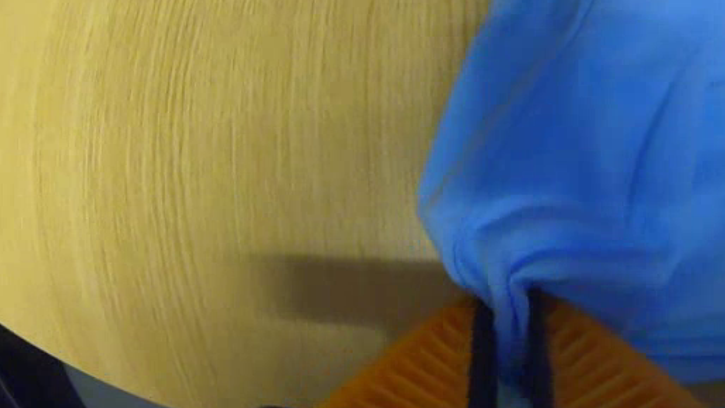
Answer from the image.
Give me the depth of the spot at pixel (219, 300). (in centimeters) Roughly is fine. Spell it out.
Nineteen centimetres
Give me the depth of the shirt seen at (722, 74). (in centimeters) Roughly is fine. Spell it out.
Eleven centimetres
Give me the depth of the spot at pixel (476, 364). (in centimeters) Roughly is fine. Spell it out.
Eleven centimetres
